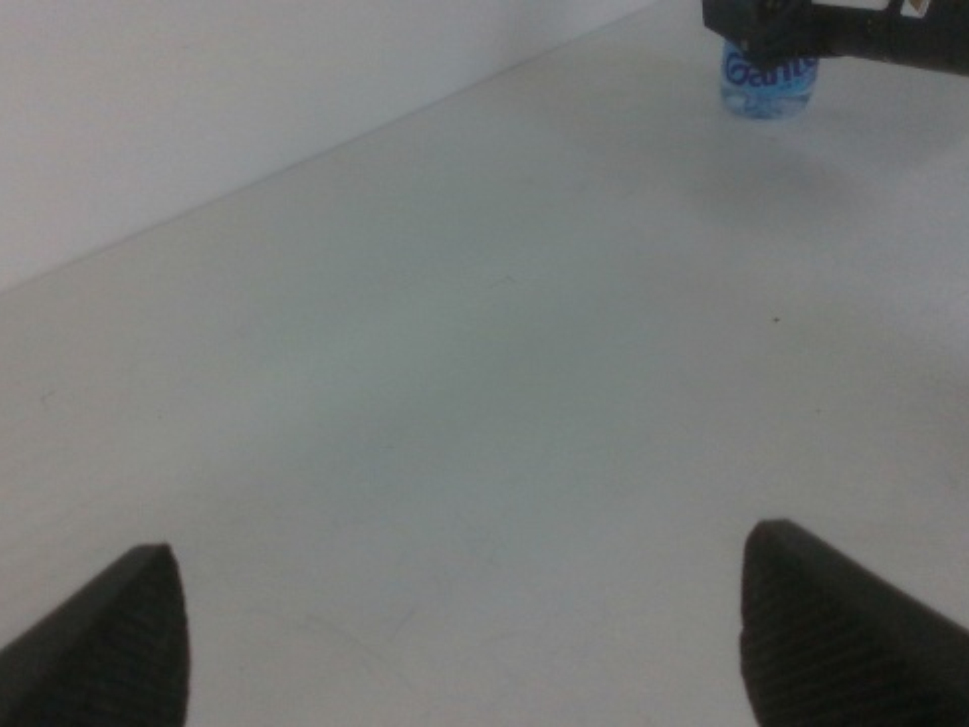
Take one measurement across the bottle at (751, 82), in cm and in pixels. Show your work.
Actual span ≈ 6.1 cm
Edge pixels: (720, 76), (810, 93)
Span in pixels = √((810 - 720)² + (93 - 76)²) = 92 px
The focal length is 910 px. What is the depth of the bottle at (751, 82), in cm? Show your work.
Depth = focal length · actual span / span in pixels = 910 · 6.1 / 92 = 60.3 cm
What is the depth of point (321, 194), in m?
0.673
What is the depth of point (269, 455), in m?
0.486
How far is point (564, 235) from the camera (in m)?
0.593
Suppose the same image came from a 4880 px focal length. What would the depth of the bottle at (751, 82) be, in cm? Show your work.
Depth = focal length · actual span / span in pixels = 4880 · 6.1 / 92 = 323.6 cm
